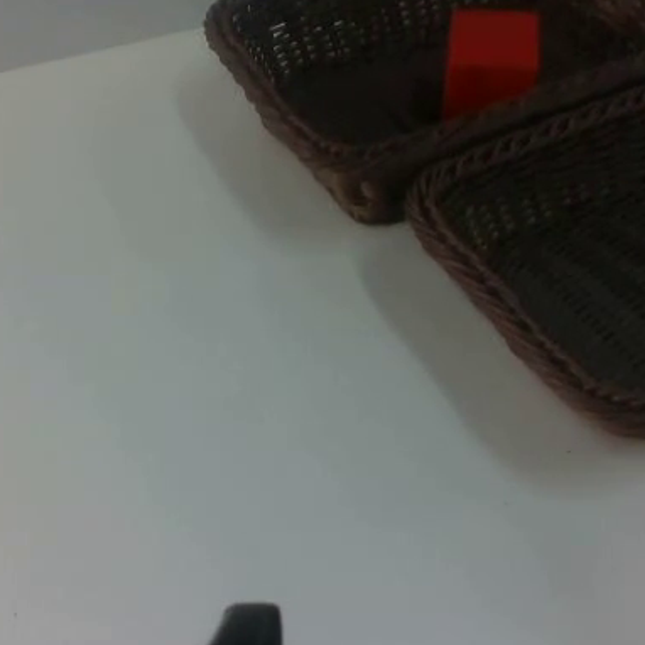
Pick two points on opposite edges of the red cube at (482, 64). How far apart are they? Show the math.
Physical span ~ 5.0 cm
Opposite edges: (448, 64), (539, 64)
Apparent span = 539 - 448 = 91 px
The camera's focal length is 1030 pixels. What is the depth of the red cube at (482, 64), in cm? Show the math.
Depth = focal length * physical span / apparent span = 1030 * 5.0 / 91 = 56.6 cm
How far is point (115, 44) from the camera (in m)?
0.740
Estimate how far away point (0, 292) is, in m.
0.585
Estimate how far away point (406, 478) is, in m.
0.481
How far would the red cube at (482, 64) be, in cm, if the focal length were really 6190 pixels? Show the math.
Depth = focal length * physical span / apparent span = 6190 * 5.0 / 91 = 340.1 cm
